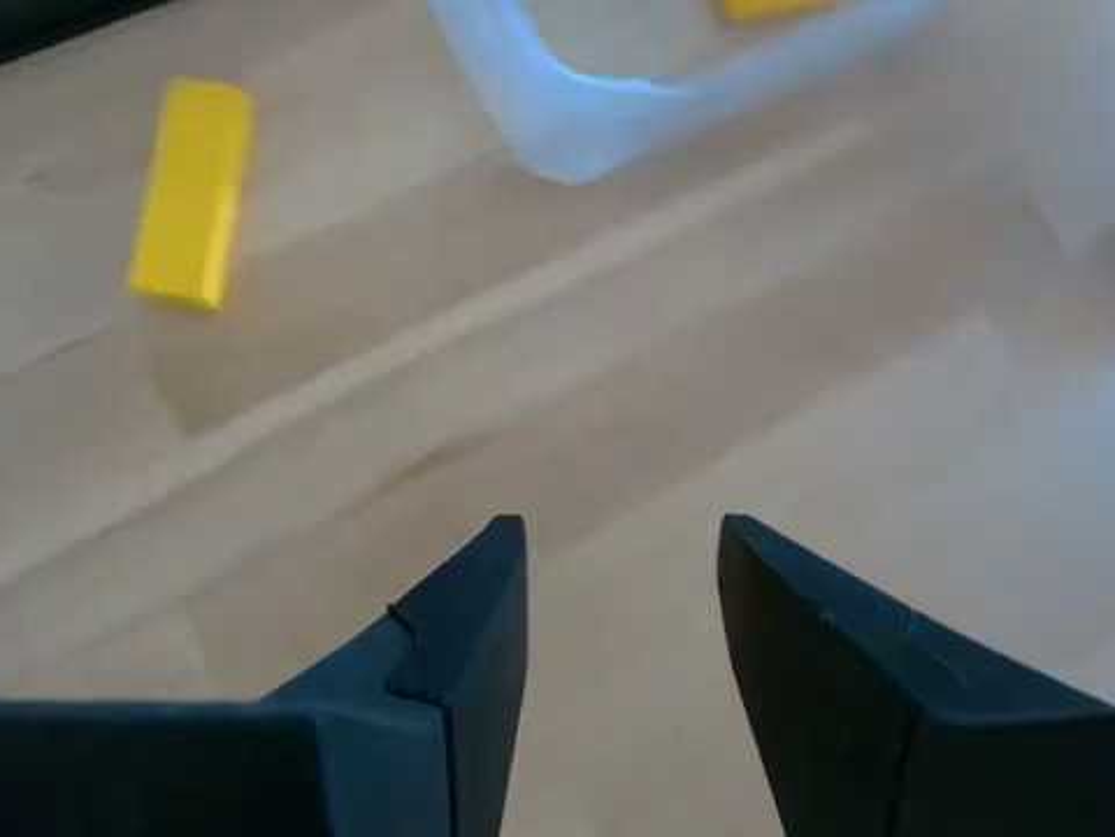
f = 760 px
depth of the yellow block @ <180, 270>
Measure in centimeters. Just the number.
24.1

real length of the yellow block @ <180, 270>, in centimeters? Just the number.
7.5

